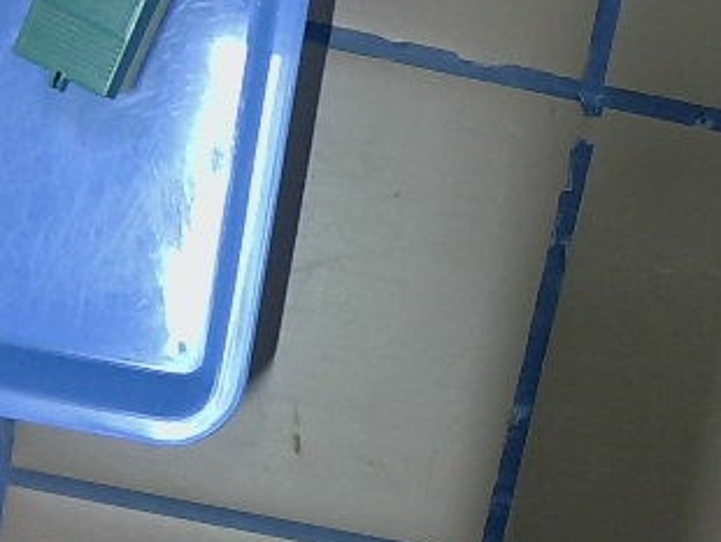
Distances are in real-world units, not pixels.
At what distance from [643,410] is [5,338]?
30.4 centimetres

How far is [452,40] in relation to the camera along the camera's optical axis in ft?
1.573

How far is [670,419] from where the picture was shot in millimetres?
508

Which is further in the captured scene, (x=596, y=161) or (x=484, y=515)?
(x=484, y=515)

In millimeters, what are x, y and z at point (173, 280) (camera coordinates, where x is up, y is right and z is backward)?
(-4, -86, -518)

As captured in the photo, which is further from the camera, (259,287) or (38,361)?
(38,361)

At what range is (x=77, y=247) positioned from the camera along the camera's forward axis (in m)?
0.519

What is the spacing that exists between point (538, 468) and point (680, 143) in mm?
171

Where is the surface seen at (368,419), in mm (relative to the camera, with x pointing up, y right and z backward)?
(-71, 4, -525)

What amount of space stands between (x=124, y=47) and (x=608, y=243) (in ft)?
0.755

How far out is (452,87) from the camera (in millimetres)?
484

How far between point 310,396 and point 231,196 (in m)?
0.103

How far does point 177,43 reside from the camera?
1.612 ft

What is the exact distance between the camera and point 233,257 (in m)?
0.496

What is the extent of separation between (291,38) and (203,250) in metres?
0.112

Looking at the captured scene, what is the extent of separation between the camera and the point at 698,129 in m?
0.476

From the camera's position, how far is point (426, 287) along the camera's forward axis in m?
0.507

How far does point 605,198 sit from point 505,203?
0.152 feet

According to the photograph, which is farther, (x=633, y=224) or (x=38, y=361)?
(x=38, y=361)

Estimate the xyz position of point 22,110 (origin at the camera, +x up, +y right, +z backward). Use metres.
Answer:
(0.073, -0.152, -0.507)

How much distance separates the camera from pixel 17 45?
1.552 feet
